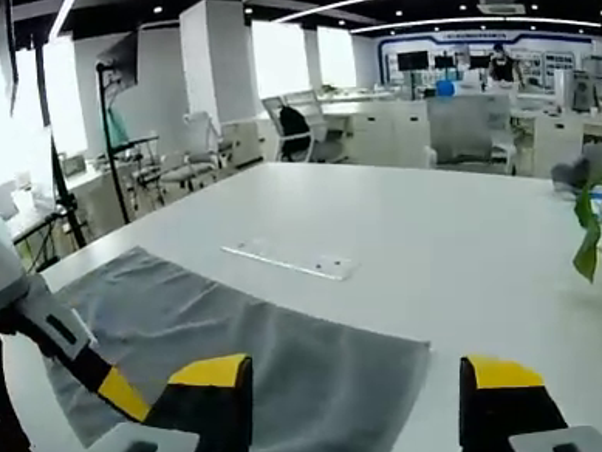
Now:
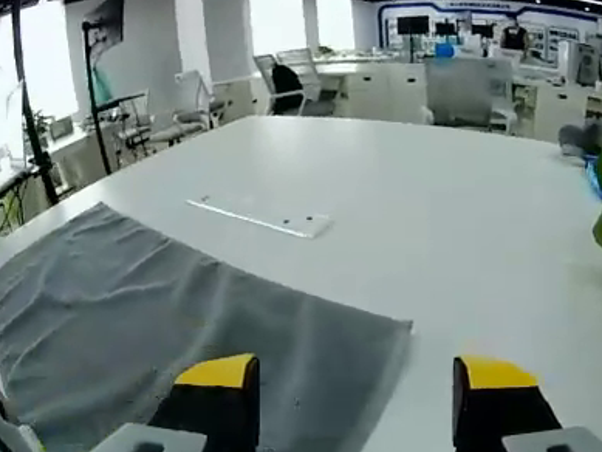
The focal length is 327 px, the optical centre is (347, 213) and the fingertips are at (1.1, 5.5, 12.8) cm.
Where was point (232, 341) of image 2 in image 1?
[287, 369]
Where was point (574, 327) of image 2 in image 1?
[561, 341]
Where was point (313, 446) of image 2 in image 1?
out of view
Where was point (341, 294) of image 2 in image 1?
[371, 326]
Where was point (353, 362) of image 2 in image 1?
[381, 381]
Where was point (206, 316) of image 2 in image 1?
[261, 349]
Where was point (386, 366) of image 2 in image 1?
[409, 383]
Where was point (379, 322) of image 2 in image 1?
[402, 344]
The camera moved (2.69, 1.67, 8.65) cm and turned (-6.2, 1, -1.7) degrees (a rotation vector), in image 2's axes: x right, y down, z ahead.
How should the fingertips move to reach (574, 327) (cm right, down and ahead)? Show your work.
Match in image 1: (561, 341)
Lens distortion: large, but it mostly cancels out here
Corrected for the turn = (561, 341) rotated by (6.2, -1, 1.7) degrees = (542, 306)
Shift in x = 542 − 574 = -32 px
Pixels from centre = 542 − 347 = 195 px
Depth = (focal length × move right − pixels from centre × move ahead) ÷ shift = (327 × 2.69 − 195 × 8.65) ÷ (-32) = (879.63 − 1686.75) ÷ (-32) = -807.12 ÷ (-32) = 25.2 cm
Right of the camera ≈ 22.5 cm
Down from the camera ≈ 11.3 cm
From the fingertips = (right, down, depth) − fingertips = (22.5, 11.3, 25.2) − (1.1, 5.5, 12.8) = (21.4, 5.8, 12.4) cm
Is that point where the fingertips would close? no
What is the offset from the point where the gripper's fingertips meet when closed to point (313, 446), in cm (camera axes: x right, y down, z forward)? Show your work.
Match in image 1: out of view, so can't triangulate
Depth ≈ 18.7 cm
Right of the camera ≈ -2.4 cm
Down from the camera ≈ 16.4 cm
From the fingertips = (right, down, depth) − fingertips = (-2.4, 16.4, 18.7) − (1.1, 5.5, 12.8) = (-3.5, 10.9, 5.9) cm
Is that point where the fingertips would close? no
